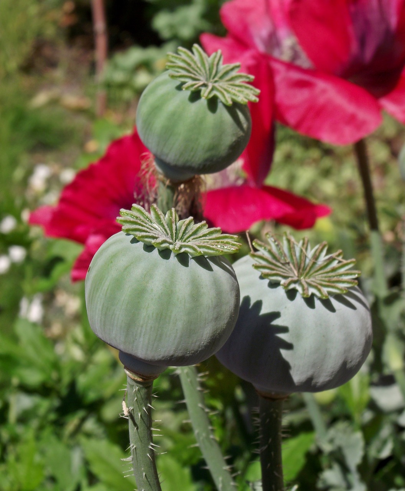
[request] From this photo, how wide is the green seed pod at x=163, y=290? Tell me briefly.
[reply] Somewhere near 4.3 centimeters.
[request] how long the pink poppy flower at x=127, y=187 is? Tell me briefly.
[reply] That's around 11.2 centimeters.
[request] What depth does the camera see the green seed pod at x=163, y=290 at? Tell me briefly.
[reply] Close to 23.0 centimeters.
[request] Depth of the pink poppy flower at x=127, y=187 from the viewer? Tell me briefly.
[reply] Close to 34.8 centimeters.
